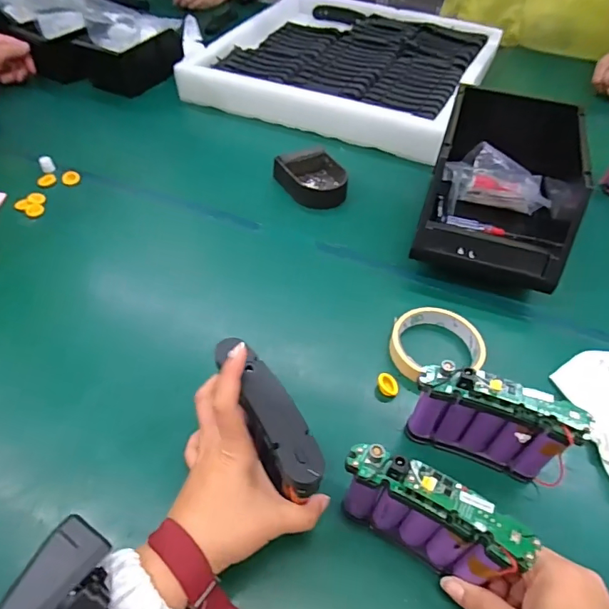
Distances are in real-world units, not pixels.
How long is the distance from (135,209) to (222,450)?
0.402 metres

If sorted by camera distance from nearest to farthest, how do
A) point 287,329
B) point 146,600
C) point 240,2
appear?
point 146,600 → point 287,329 → point 240,2

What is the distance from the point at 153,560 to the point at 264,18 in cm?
97.6

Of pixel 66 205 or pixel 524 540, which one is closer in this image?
pixel 524 540

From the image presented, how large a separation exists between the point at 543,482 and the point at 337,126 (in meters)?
0.564

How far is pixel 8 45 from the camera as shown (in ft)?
2.651

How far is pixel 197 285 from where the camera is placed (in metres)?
0.523

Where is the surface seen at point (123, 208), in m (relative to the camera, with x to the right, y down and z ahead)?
(-0.236, -0.124, 0.604)

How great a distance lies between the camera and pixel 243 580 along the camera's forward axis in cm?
32.7

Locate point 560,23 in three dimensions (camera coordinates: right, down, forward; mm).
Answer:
(503, -552, 946)

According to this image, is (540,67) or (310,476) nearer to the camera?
(310,476)

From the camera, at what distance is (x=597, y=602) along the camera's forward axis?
0.872 feet

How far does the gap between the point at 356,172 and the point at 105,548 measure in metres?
0.598

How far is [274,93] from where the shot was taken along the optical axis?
74.0 centimetres

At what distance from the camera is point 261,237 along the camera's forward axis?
1.896 feet

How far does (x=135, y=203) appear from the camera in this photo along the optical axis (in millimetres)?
614

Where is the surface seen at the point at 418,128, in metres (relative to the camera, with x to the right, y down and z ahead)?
(0.167, -0.257, 0.693)

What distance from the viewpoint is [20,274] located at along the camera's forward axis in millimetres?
542

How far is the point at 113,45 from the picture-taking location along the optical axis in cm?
77.1

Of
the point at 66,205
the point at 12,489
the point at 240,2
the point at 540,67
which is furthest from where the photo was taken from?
the point at 240,2

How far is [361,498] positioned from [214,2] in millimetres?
1181

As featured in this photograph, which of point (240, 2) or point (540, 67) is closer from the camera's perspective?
point (540, 67)

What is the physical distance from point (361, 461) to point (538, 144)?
1.668 ft
